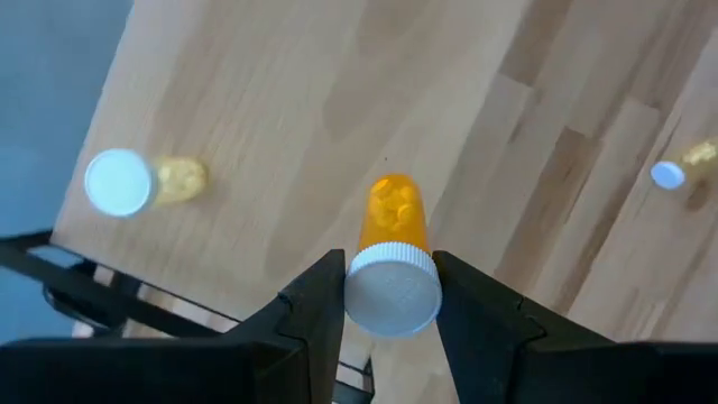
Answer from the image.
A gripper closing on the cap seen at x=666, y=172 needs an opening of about 0.030 metres.
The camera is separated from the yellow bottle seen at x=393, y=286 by 0.089 metres.
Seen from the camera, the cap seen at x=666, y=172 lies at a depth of 0.331 metres.
